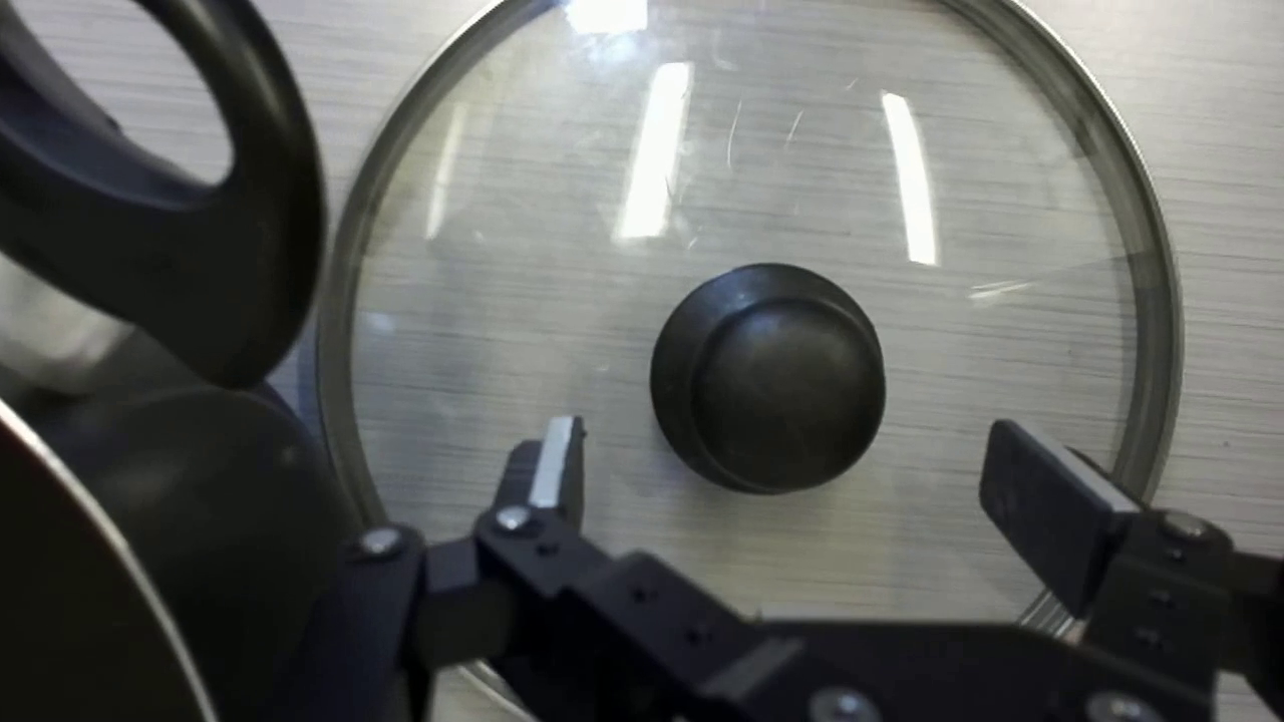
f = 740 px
(1) depth of the lid located at <755, 229>
Answer in m. Reply in plain English.
Solution: Maybe 0.23 m.
(2) Can you tell how far the round black knob located at <768, 384> is from the camera? Answer in m. Reply in plain English.
Solution: It's roughly 0.18 m from the lens.
(3) Would a ruler show the round black knob located at <768, 384> as wider than 0.08 m?
Solution: No.
